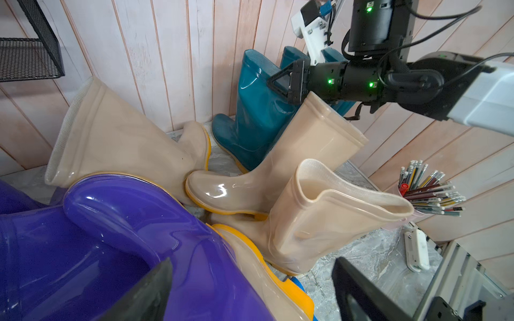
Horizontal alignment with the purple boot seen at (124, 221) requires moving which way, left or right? left
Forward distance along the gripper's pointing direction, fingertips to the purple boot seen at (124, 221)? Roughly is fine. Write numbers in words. ninety-four millimetres
